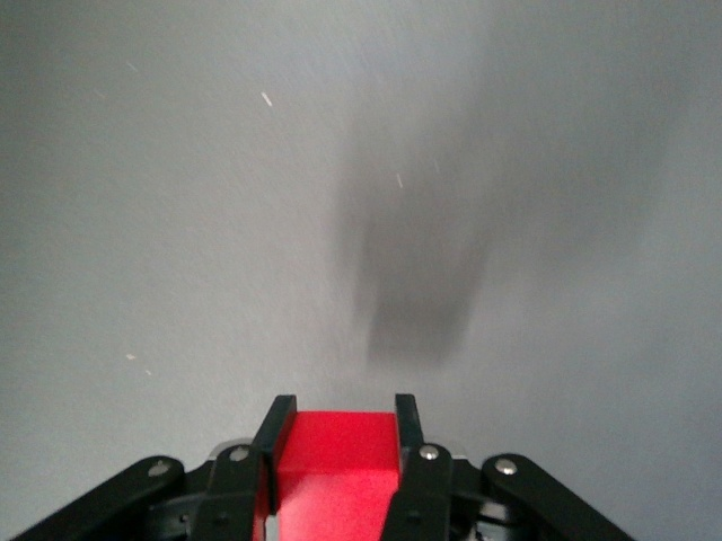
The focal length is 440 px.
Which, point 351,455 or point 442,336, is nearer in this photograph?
point 351,455

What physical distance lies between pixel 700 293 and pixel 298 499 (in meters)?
0.204

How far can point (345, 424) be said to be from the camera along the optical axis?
14.1 cm

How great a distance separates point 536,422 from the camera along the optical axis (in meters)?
0.221

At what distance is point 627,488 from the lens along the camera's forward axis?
0.736 ft

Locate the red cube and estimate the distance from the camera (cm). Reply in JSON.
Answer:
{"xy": [335, 462], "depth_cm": 12.3}

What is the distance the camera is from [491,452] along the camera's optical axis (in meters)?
0.225

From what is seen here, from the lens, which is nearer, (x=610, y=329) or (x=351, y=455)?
(x=351, y=455)

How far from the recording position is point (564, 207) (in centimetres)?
20.2

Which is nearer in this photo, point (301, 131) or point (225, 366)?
point (301, 131)

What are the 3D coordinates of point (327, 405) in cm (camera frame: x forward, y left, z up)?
(22.6, 1.9, -6.9)

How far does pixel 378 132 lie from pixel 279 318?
102mm

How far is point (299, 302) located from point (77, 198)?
12.2cm

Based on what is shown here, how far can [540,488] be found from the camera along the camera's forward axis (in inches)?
3.92

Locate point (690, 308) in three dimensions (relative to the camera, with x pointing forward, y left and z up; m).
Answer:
(0.207, -0.156, -0.017)

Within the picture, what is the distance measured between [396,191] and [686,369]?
16.7 centimetres

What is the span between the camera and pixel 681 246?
7.96 inches

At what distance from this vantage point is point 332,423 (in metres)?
0.142
